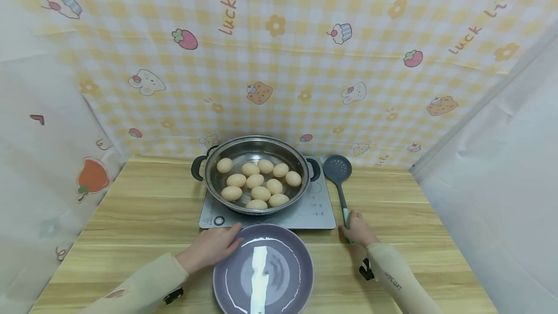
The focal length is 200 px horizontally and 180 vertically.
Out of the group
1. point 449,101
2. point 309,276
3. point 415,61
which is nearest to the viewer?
point 309,276

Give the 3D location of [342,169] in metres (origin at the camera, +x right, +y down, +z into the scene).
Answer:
(0.211, 0.048, 0.707)

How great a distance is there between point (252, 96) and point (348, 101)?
0.860ft

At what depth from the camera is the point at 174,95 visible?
507mm

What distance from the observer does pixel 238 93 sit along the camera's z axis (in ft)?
1.680

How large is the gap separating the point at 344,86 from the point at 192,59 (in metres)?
0.366

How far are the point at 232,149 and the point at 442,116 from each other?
0.622 meters

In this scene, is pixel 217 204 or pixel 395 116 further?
pixel 395 116

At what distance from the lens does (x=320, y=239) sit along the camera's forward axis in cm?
56.6

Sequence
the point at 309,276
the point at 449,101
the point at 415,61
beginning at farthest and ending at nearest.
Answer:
the point at 449,101, the point at 415,61, the point at 309,276

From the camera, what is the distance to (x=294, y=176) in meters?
0.563

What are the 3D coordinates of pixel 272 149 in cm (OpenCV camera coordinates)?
(-3.0, -2.4, 62.5)

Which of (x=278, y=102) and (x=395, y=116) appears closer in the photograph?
(x=278, y=102)

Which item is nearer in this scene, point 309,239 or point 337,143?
point 309,239

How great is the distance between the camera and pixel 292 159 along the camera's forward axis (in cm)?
62.4

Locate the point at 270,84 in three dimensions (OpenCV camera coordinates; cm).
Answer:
(-2.8, -19.6, 49.9)

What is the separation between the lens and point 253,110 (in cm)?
55.7

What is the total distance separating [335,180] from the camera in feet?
2.248

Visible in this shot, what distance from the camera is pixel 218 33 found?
402mm

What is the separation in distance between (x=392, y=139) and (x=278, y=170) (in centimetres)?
40.6

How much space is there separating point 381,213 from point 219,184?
19.10 inches

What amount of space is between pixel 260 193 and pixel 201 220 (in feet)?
0.517

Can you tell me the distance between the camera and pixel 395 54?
1.546ft
